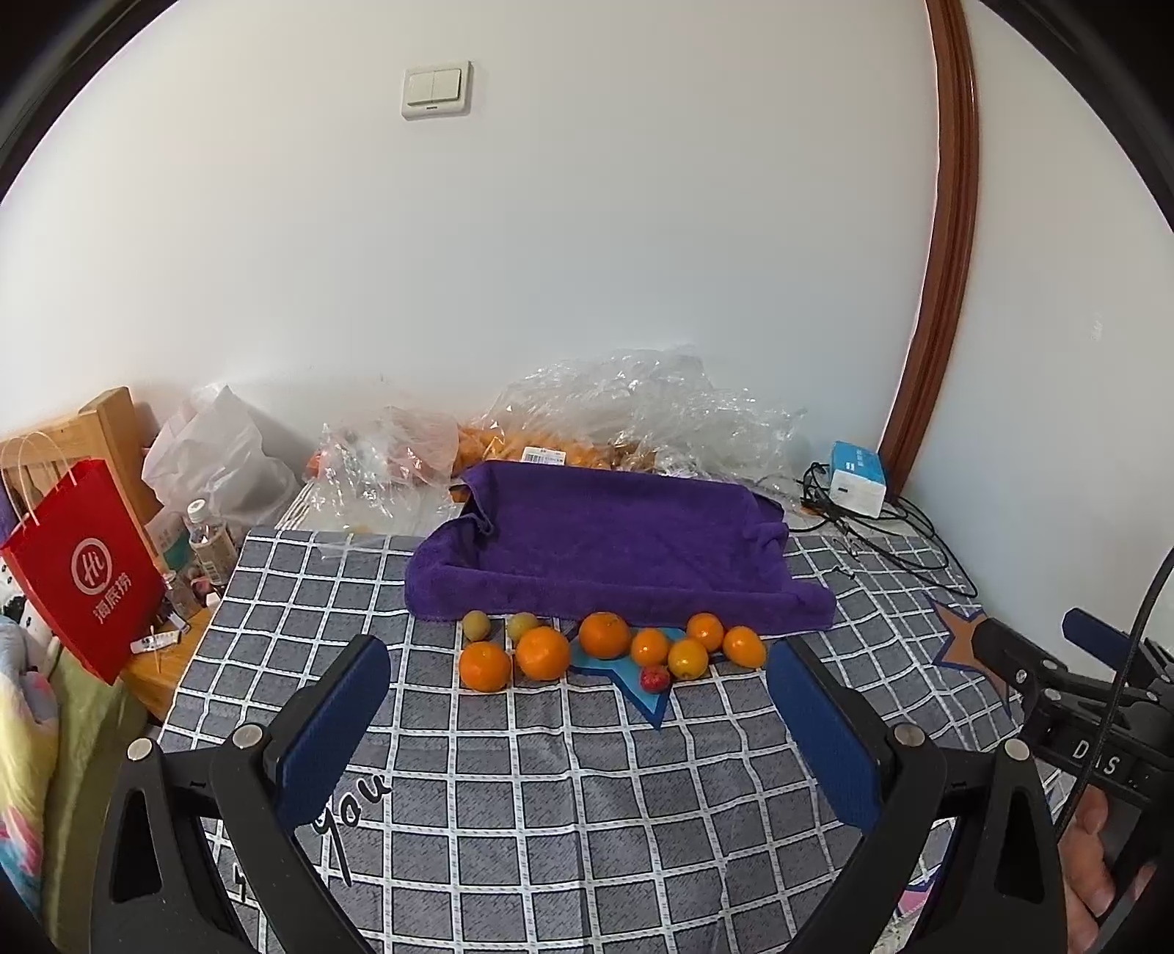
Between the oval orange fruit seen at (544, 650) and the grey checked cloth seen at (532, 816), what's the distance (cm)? Around 12 cm
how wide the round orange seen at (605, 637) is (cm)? Around 4 cm
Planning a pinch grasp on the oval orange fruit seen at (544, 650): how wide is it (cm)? Around 4 cm
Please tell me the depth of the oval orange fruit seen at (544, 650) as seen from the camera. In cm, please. Around 32 cm
